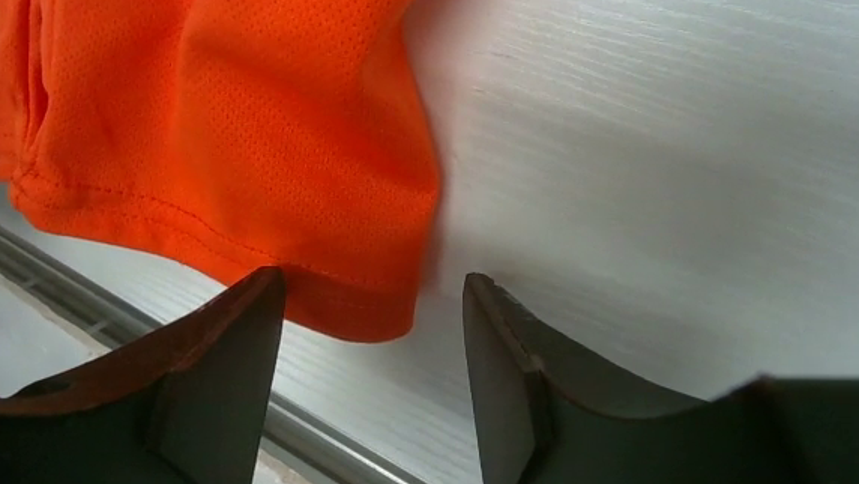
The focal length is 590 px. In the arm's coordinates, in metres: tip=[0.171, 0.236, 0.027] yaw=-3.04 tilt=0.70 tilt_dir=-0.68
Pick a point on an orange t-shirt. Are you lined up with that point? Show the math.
Orange t-shirt: at (165, 45)
Going straight down, the gripper lands at: (373, 283)
Offset right in the picture ≈ -0.066 m
Offset up in the picture ≈ 0.054 m
Picture right, in the arm's axes = (cos(yaw), sin(yaw)) = (cos(-3.04), sin(-3.04)) = (-0.995, -0.101)
Picture up, in the arm's axes = (-sin(yaw), cos(yaw)) = (0.101, -0.995)
Move = offset right × picture right + offset up × picture up = -0.066 × (-0.995, -0.101) + 0.054 × (0.101, -0.995) = (0.071, -0.047) m
New position = tip + move = (0.171, 0.236) + (0.071, -0.047) = (0.242, 0.189) m
Distance to move = √(0.071² + (-0.047)²) = 0.085 m
Lined up (within 0.02 m)? 0.085 ≥ 0.02, so no
